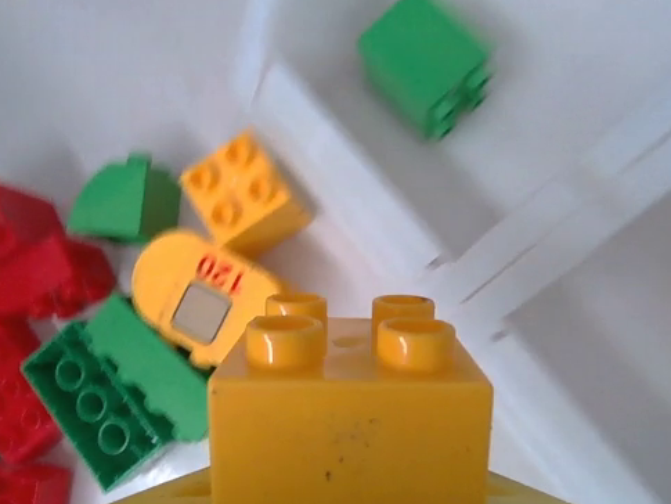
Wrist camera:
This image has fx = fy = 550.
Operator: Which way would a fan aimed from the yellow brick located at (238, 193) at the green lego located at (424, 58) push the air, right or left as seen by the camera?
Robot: right
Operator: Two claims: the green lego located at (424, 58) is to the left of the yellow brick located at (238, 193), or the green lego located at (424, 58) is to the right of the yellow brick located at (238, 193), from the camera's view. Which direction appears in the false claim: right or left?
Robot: left
